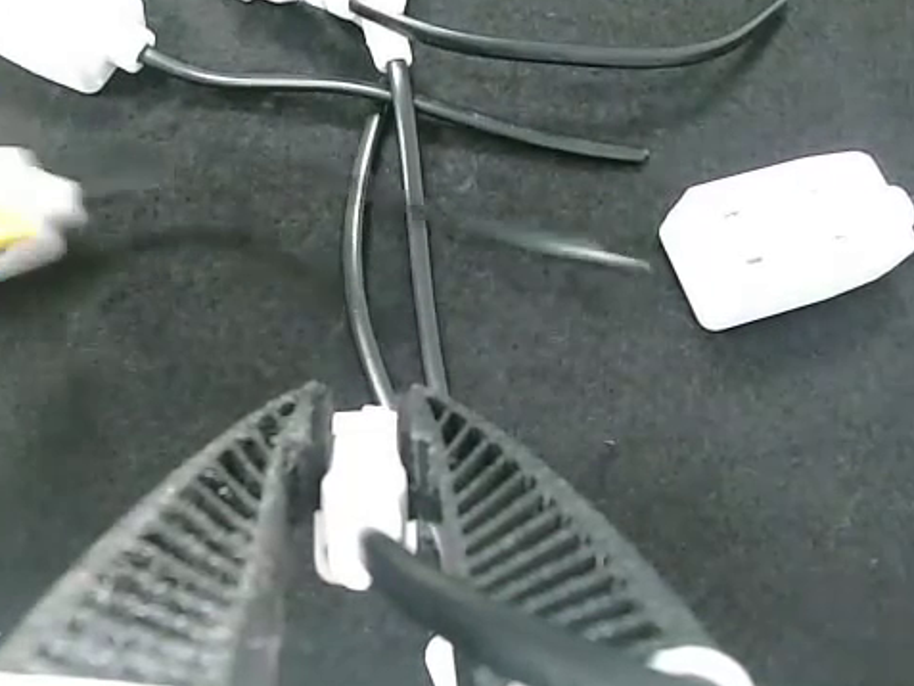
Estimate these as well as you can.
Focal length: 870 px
(1) What is the length of the white rectangular outlet socket at column 792, row 236 at its widest or tallest, whichever is longer?
A. 2.8 cm
B. 5.4 cm
Solution: B. 5.4 cm
(2) Which is more close to camera, the small white plug at column 361, row 495 or the black table cloth at column 821, row 503?
A. the small white plug
B. the black table cloth
Solution: A. the small white plug
(3) 5 cm of clearance, enough for the white rectangular outlet socket at column 792, row 236?
A. Yes
B. No
Solution: A. Yes
